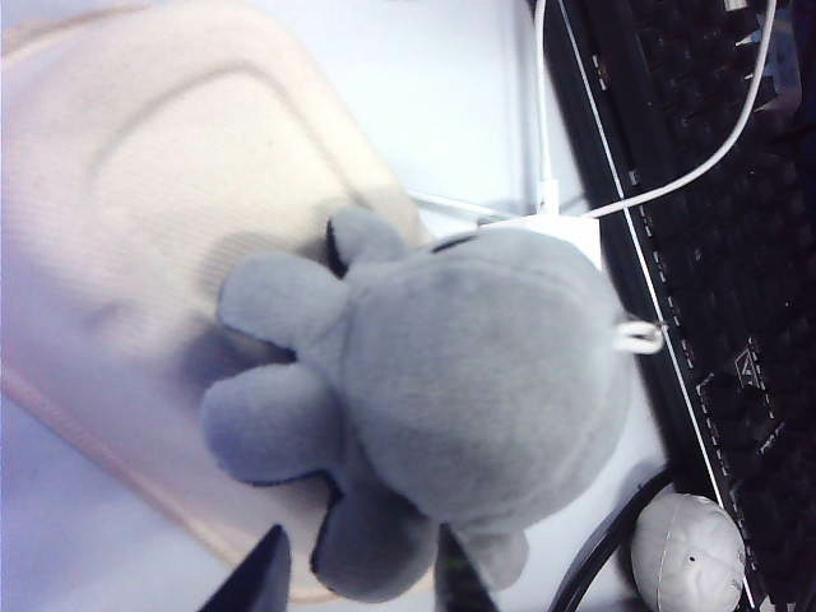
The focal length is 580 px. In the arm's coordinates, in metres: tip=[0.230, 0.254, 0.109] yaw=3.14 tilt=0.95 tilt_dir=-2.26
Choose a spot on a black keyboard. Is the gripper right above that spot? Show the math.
Black keyboard: at (714, 191)
Where the gripper would land: (351, 526)
Offset right in the picture ~ 0.233 m
Offset up in the picture ~ 0.119 m
Picture right, in the arm's axes = (cos(yaw), sin(yaw)) = (cos(3.14), sin(3.14)) = (-1.000, 0.002)
Picture up, in the arm's axes = (-sin(yaw), cos(yaw)) = (-0.002, -1.000)
Move = offset right * picture right + offset up * picture up = 0.233 * (-1.000, 0.002) + 0.119 * (-0.002, -1.000) = (-0.233, -0.119) m
Goal = tip + move = (0.230, 0.254) + (-0.233, -0.119) = (-0.003, 0.135) m
Distance to move = sqrt((-0.233)**2 + (-0.119)**2) = 0.262 m
Lined up (within 0.02 m)? 0.262 >= 0.02, so no
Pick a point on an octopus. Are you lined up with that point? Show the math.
Octopus: at (471, 383)
Where the gripper would land: (351, 526)
Offset right in the picture ~ 0.007 m
Offset up in the picture ~ 0.024 m
Picture right, in the arm's axes = (cos(yaw), sin(yaw)) = (cos(3.14), sin(3.14)) = (-1.000, 0.002)
Picture up, in the arm's axes = (-sin(yaw), cos(yaw)) = (-0.002, -1.000)
Move = offset right * picture right + offset up * picture up = 0.007 * (-1.000, 0.002) + 0.024 * (-0.002, -1.000) = (-0.007, -0.024) m
Goal = tip + move = (0.230, 0.254) + (-0.007, -0.024) = (0.223, 0.230) m
Distance to move = sqrt((-0.007)**2 + (-0.024)**2) = 0.025 m
Lined up (within 0.02 m)? 0.025 >= 0.02, so no
